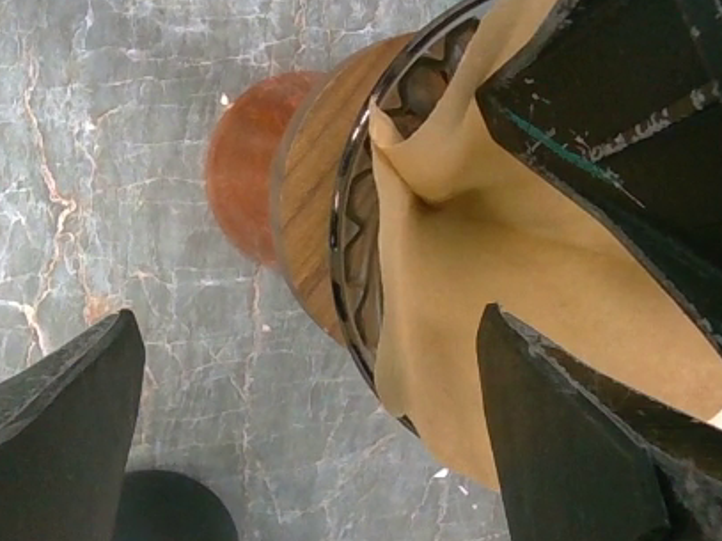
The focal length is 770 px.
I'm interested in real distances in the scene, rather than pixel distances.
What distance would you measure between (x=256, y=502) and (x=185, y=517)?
0.057 metres

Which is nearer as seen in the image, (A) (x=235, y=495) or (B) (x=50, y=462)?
(B) (x=50, y=462)

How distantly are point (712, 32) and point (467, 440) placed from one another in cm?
10.4

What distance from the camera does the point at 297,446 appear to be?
377 mm

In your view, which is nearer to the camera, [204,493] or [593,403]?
[593,403]

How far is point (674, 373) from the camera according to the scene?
0.559ft

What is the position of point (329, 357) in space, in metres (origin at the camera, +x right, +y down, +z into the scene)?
(-0.016, 0.042, 0.375)

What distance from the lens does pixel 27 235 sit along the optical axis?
312 mm

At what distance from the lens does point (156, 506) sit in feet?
1.064

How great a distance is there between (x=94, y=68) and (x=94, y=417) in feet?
0.761

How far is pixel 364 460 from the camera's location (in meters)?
0.392

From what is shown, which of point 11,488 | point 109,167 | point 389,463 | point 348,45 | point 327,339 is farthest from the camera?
point 389,463

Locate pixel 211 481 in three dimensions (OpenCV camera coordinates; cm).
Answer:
(-7.1, 10.0, 36.4)

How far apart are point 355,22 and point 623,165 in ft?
0.800

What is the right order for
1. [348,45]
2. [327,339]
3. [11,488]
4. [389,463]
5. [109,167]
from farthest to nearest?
[389,463]
[327,339]
[348,45]
[109,167]
[11,488]

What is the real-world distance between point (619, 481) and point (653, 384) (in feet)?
0.305

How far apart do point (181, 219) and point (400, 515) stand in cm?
19.4

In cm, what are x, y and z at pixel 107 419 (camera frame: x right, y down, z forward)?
(-4.1, 2.4, 12.3)

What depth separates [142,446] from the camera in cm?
34.8

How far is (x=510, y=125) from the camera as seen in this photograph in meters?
0.154

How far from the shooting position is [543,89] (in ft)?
0.458

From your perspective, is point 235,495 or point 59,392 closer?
point 59,392

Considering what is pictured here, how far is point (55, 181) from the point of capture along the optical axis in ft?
1.025
